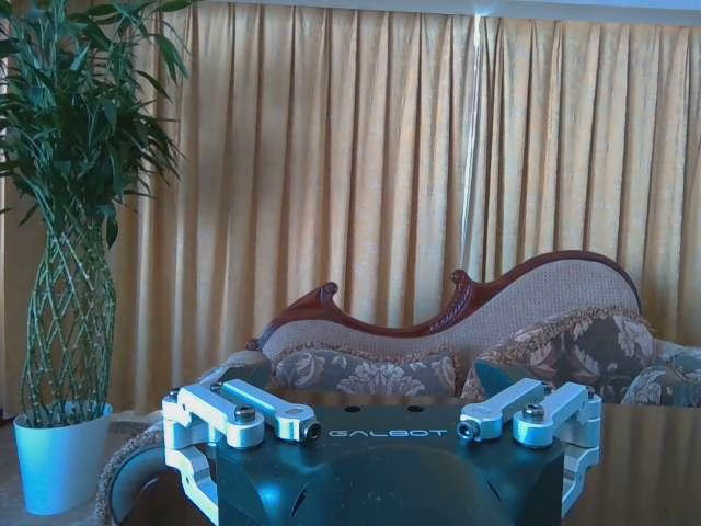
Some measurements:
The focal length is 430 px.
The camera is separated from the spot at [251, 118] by 232.9 centimetres.
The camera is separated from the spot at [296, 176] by 235.2 centimetres.
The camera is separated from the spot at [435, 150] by 233.6 centimetres.
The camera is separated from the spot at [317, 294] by 182.5 centimetres.
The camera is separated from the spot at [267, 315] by 238.9 centimetres.
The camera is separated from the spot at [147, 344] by 233.2 centimetres.
